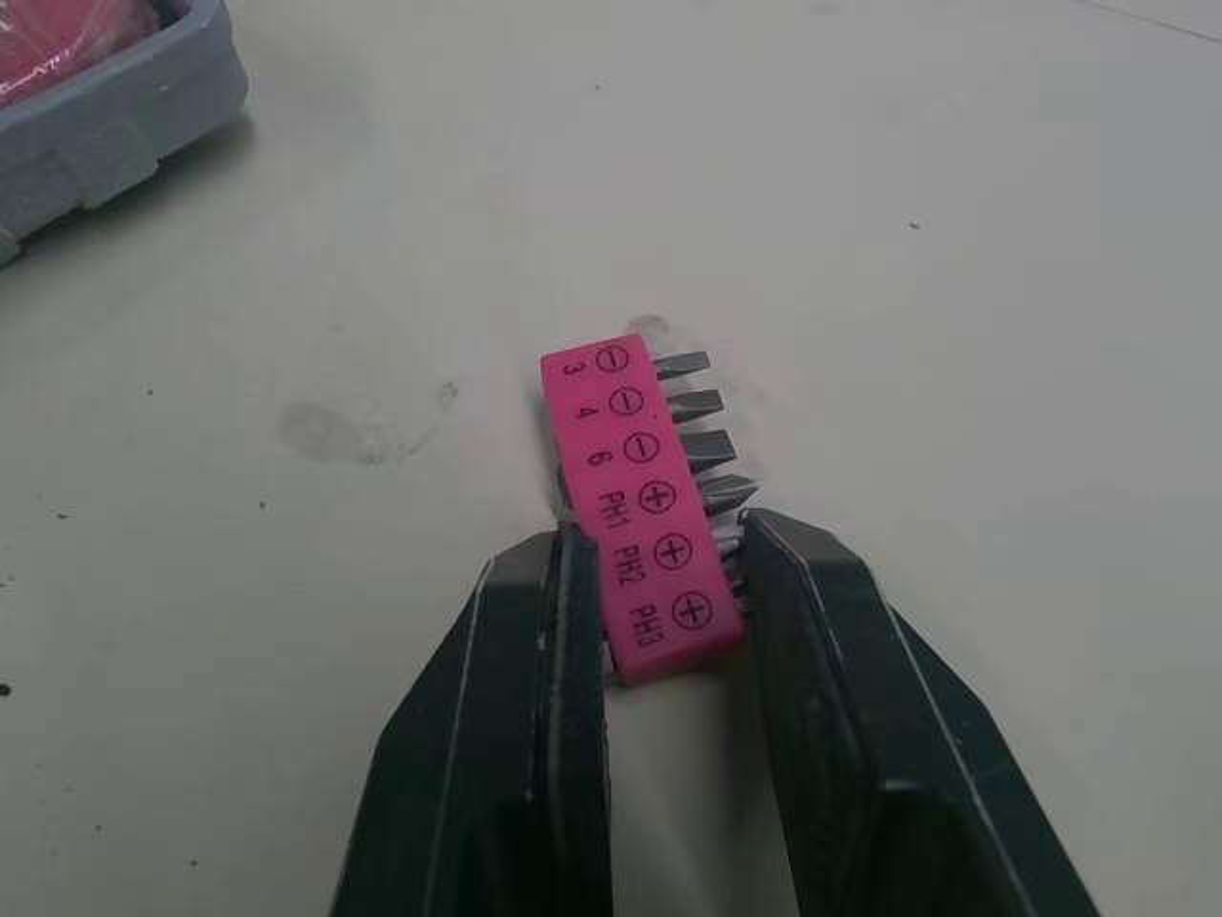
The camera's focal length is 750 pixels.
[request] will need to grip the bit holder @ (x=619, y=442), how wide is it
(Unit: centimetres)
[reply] 1.6 cm wide.
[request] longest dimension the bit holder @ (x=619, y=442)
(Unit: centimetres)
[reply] Probably 4.5 cm.
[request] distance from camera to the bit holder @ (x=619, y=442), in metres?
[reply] Maybe 0.100 m.
